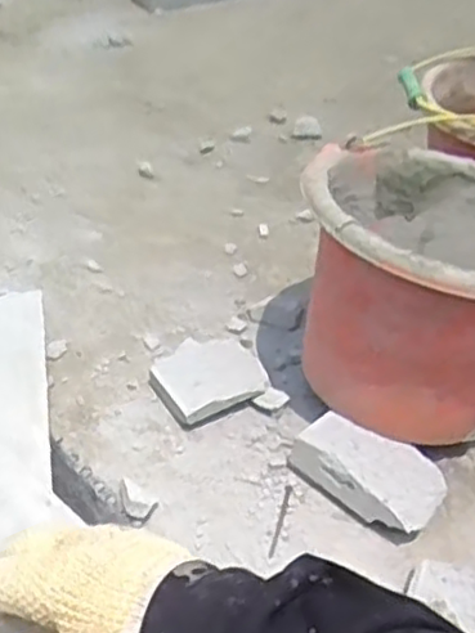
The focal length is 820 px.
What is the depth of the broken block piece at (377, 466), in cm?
75.8
